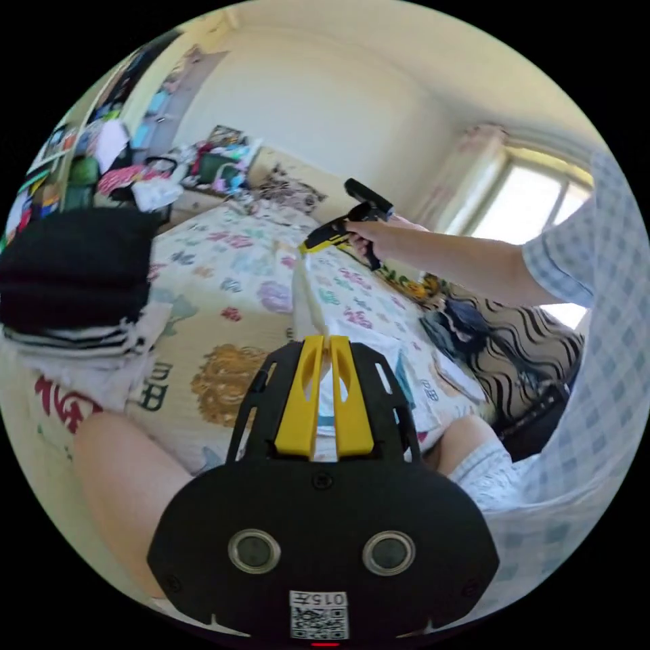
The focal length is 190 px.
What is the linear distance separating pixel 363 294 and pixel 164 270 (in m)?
0.986

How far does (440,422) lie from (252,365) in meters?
0.677

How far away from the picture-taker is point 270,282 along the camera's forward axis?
738 mm

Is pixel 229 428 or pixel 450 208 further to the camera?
pixel 450 208

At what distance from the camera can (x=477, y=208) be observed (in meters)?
1.768

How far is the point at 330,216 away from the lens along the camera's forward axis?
7.288 ft

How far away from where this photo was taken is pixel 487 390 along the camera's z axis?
100.8cm

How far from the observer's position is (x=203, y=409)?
11.88 inches

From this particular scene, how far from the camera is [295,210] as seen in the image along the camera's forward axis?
1.854 metres

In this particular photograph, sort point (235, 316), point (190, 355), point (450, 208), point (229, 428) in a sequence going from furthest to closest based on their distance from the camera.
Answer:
point (450, 208) → point (235, 316) → point (190, 355) → point (229, 428)

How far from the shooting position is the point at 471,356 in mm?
1162

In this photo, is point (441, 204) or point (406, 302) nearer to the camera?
point (406, 302)

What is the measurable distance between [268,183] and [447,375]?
2.527 metres

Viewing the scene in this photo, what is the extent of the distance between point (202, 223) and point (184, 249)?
459mm

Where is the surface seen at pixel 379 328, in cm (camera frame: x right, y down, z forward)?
(23.7, -1.7, 87.3)

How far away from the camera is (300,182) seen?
1.882 meters

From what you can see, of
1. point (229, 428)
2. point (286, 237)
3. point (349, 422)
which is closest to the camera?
point (349, 422)

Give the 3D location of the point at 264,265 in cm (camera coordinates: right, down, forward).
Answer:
(-30.1, -30.7, 82.5)

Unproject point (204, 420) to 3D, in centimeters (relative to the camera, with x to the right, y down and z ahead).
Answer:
(-23.4, 16.7, 29.0)

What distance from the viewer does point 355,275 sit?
132.3 cm

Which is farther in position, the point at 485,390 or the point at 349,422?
the point at 485,390

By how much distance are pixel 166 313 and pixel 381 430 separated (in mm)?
542

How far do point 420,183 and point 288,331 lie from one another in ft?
10.469
